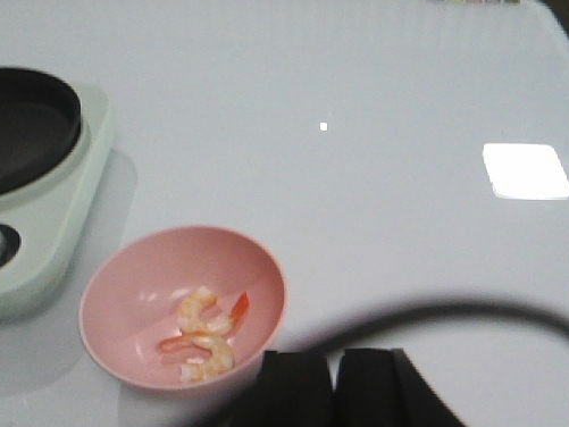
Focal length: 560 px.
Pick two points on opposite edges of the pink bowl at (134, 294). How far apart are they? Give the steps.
Real size: about 13.0 cm
Opposite edges: (81, 308), (284, 308)
Apparent size = 284 - 81 = 203 px
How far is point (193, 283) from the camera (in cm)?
42.5
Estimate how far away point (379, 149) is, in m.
0.573
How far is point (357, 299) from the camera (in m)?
0.447
